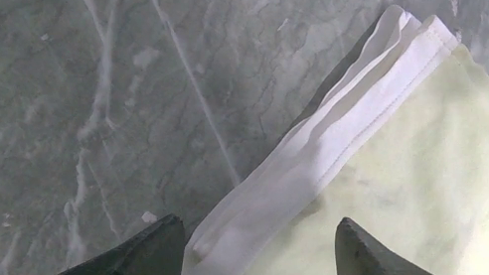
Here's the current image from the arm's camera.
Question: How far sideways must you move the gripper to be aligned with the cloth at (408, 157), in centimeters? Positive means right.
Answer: +6.4

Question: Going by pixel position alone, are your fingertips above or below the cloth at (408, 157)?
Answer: below

